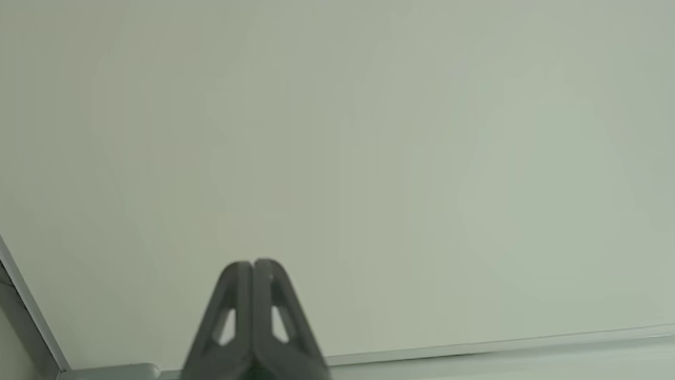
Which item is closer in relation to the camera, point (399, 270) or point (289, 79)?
point (289, 79)

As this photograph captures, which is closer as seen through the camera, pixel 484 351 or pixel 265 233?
pixel 265 233

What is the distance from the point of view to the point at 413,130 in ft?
2.321

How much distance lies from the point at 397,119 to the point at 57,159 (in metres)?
0.463

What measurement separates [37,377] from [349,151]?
2.383ft

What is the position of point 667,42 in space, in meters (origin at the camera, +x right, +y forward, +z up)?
(0.398, 0.687, 0.177)

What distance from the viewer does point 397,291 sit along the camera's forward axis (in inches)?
33.11

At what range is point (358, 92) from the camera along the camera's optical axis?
2.205 ft

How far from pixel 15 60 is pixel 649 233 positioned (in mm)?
922

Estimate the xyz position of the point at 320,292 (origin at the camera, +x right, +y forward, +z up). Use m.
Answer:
(-0.027, 0.825, -0.166)

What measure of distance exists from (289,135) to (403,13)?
20.0cm

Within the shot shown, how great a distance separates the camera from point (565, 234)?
81.6 cm

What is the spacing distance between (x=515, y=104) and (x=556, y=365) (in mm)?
512

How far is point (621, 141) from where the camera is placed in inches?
29.48

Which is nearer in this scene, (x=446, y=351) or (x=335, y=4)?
(x=335, y=4)

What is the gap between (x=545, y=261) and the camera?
837mm

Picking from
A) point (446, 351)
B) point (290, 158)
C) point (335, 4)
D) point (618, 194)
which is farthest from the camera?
point (446, 351)

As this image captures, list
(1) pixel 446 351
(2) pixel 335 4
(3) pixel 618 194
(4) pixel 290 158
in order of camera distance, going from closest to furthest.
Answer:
(2) pixel 335 4, (4) pixel 290 158, (3) pixel 618 194, (1) pixel 446 351

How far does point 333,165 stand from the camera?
0.718 m

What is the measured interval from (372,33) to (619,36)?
29.9 cm

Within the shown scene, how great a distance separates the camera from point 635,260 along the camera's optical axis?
0.852 m

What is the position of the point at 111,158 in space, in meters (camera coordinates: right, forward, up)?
(-0.307, 0.675, 0.045)

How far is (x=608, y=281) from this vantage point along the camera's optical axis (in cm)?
87.0
